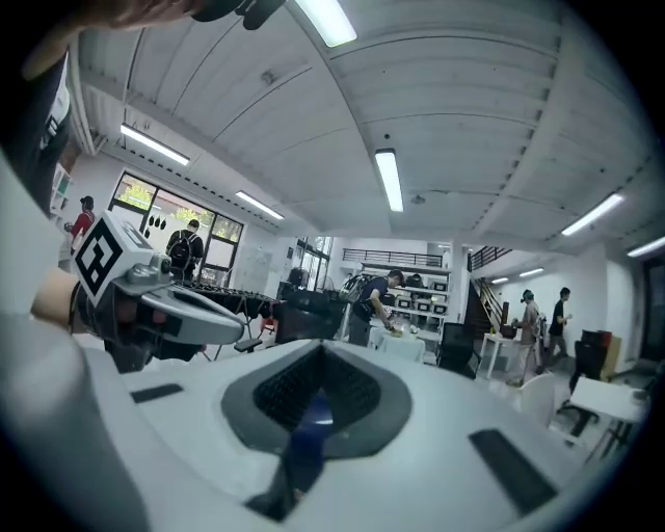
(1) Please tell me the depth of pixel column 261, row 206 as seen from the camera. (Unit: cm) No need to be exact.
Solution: 294
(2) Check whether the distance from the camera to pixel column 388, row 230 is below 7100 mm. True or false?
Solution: True
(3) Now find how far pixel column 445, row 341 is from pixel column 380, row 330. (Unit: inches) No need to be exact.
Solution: 37
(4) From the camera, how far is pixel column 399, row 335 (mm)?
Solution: 2030
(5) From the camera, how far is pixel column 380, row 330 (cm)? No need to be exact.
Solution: 221
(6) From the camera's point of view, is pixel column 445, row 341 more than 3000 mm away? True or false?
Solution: False
